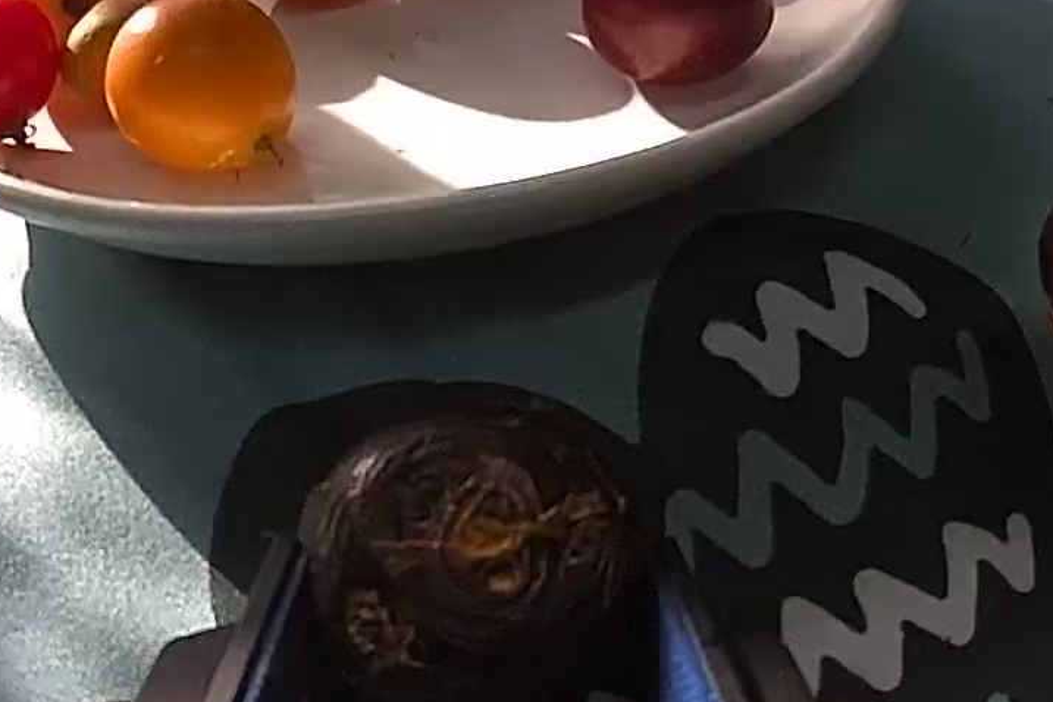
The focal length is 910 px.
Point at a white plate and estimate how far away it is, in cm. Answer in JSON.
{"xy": [458, 110], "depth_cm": 18.3}
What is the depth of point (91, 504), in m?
0.134
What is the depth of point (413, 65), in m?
0.193
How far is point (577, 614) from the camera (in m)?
0.105
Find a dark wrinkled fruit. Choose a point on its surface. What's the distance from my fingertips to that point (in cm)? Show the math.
Where the fingertips would meet: pixel (470, 565), depth ≈ 13.1 cm
Dark wrinkled fruit: pixel (475, 548), depth ≈ 10.6 cm
Forward = object depth − fingertip depth = 10.6 − 13.1 = -2.5 cm
Right of the fingertips ≈ 0.1 cm
Down from the fingertips ≈ -0.9 cm
Total distance = √(forward² + right² + down²) = √((-2.5)² + 0.1² + (-0.9)²) = 2.7 cm
